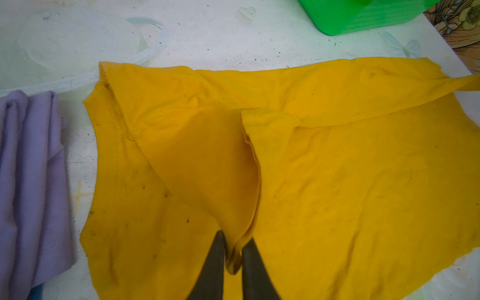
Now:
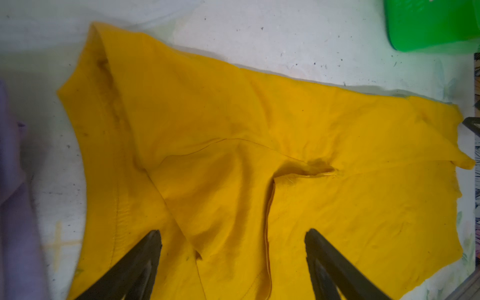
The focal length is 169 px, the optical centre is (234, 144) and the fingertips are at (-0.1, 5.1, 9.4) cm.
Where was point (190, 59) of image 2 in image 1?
[156, 70]
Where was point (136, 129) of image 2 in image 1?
[125, 111]
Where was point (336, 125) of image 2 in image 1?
[290, 89]
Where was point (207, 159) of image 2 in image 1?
[175, 124]
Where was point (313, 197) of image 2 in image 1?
[282, 151]
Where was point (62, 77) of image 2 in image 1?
[86, 95]
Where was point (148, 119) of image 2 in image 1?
[132, 105]
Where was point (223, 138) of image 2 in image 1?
[184, 108]
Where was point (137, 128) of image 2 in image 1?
[125, 110]
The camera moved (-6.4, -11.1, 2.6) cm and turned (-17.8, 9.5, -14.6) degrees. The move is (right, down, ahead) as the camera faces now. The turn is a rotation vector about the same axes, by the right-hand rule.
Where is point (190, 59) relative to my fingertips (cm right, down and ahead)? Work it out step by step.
Same point in image 1: (156, 70)
Lens distortion: small
Without the rotation = (156, 70) rotated by (17.8, -9.5, 14.6) degrees = (131, -49)
Parallax in y = -49 − 59 = -108 px
Pixels from centre = -49 − 144 = -193 px
Depth = (focal length × move down − pixels from centre × move ahead) ÷ parallax = (169 × (-11.1) − (-193) × 2.6) ÷ (-108) = (-1875.9 − (-501.8)) ÷ (-108) = -1374.1 ÷ (-108) = 12.7 cm
Right of the camera ≈ -3.3 cm
Down from the camera ≈ -6.0 cm
From the fingertips = (right, down, depth) − fingertips = (-3.3, -6.0, 12.7) − (-0.1, 5.1, 9.4) = (-3.2, -11.1, 3.3) cm
Would closing now pinch that exact spot? no
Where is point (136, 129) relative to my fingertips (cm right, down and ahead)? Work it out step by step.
Same point in image 1: (125, 111)
Lens distortion: small
Without the rotation = (125, 111) rotated by (17.8, -9.5, 14.6) degrees = (81, 0)
Parallax in y = 0 − 129 = -129 px
Pixels from centre = 0 − 144 = -144 px
Depth = (focal length × move down − pixels from centre × move ahead) ÷ parallax = (169 × (-11.1) − (-144) × 2.6) ÷ (-129) = (-1875.9 − (-374.4)) ÷ (-129) = -1501.5 ÷ (-129) = 11.6 cm
Right of the camera = (x − centre x) × depth ÷ focal length = (136 − 234) × 11.6 ÷ 169 = -6.7 cm
Down from the camera = (y − centre y) × depth ÷ focal length = (129 − 144) × 11.6 ÷ 169 = -1.0 cm
From the fingertips = (right, down, depth) − fingertips = (-6.7, -1.0, 11.6) − (-0.1, 5.1, 9.4) = (-6.6, -6.1, 2.2) cm
Would closing now pinch that exact spot? no
